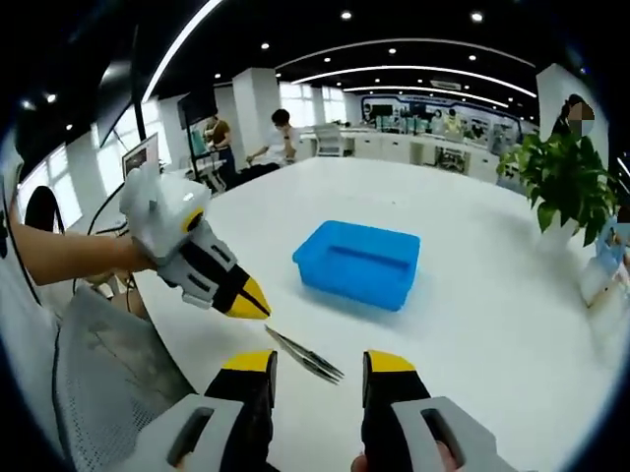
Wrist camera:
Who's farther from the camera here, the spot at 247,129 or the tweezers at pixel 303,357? The spot at 247,129 is further away.
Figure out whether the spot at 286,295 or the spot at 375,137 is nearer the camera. The spot at 286,295.
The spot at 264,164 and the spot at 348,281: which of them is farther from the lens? The spot at 264,164 lies farther out.
